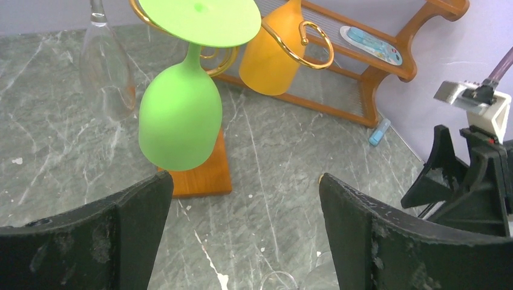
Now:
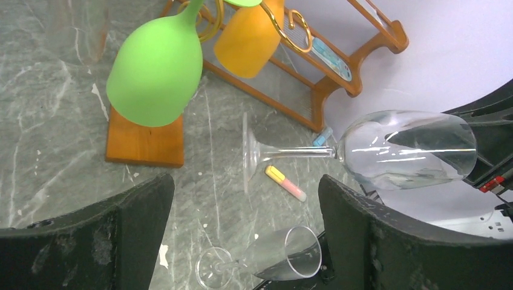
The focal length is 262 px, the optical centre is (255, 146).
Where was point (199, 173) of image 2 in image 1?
[250, 195]
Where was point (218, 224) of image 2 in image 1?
[275, 246]
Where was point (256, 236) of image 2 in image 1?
[319, 254]
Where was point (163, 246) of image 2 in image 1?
[222, 275]
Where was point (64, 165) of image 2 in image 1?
hidden
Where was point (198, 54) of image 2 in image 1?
[212, 94]
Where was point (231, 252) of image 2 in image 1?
[294, 275]
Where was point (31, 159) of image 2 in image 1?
hidden
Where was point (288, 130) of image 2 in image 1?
[338, 131]
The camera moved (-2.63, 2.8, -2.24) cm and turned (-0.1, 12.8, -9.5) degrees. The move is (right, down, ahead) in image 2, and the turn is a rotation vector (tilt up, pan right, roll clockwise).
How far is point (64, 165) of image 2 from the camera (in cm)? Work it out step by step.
Same point in image 1: hidden, so can't triangulate
Depth ≈ 36.5 cm
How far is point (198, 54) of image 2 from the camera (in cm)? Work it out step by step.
Same point in image 1: (212, 94)
Lens distortion: small
With the camera's turn undone = (212, 94) rotated by (0.1, -12.8, 9.5) degrees = (159, 79)
Disparity in x = 159 - 198 = -39 px
Pixels from centre = 159 - 255 = -96 px
Depth = (focal length * move right - pixels from centre * move ahead) / disparity = (262 * (-2.63) - (-96) * (-2.24)) / (-39) = (-689.06 - 215.04) / (-39) = -904.1 / (-39) = 23.2 cm
